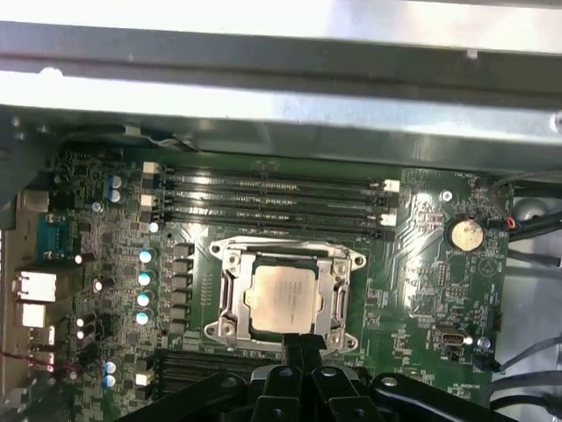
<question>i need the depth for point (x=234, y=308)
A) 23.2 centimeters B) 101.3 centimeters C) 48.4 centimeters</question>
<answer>A) 23.2 centimeters</answer>
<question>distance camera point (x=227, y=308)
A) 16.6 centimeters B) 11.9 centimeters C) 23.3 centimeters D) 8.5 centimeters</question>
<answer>C) 23.3 centimeters</answer>
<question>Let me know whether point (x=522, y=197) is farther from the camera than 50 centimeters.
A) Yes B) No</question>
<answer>B) No</answer>
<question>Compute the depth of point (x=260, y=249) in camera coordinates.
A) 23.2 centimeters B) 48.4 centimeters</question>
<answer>A) 23.2 centimeters</answer>
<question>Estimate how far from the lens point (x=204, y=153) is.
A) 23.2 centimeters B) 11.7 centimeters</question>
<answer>A) 23.2 centimeters</answer>
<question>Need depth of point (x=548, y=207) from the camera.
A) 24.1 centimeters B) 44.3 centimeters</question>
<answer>A) 24.1 centimeters</answer>
